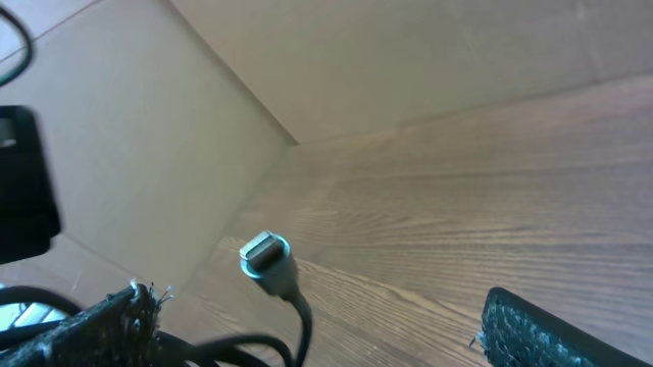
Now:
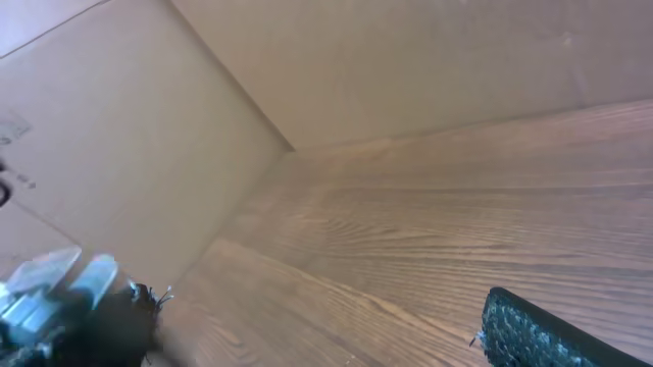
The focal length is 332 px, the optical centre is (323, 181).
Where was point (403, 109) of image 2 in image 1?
[409, 96]
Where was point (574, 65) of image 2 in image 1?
[589, 41]
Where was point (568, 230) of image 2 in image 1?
[591, 209]
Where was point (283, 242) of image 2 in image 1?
[293, 236]
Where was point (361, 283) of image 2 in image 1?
[377, 273]
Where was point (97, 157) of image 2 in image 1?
[101, 159]
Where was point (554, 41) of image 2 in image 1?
[567, 16]
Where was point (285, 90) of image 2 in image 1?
[287, 83]
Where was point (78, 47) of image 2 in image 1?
[75, 48]
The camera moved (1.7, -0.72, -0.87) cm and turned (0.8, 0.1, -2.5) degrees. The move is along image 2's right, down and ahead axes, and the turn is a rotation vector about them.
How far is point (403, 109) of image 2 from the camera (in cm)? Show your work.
Match in image 1: (409, 96)
Lens distortion: small
With the camera's turn undone = (409, 96) rotated by (-0.8, -0.1, 2.5) degrees = (412, 105)
Shift in x = 412 − 403 = 9 px, too small to triangulate
Estimated depth ≈ 70.2 cm
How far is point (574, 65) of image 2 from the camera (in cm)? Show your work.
Match in image 1: (589, 41)
Lens distortion: small
With the camera's turn undone = (589, 41) rotated by (-0.8, -0.1, 2.5) degrees = (592, 58)
Shift in x = 592 − 574 = 18 px
Pixels from centre = 592 − 323 = 269 px
Depth = (focal length × move right − pixels from centre × move ahead) ÷ shift = (332 × 1.7 − 269 × (-0.87)) ÷ 18 = (564.4 − (-234.03)) ÷ 18 = 798.43 ÷ 18 = 44.4 cm
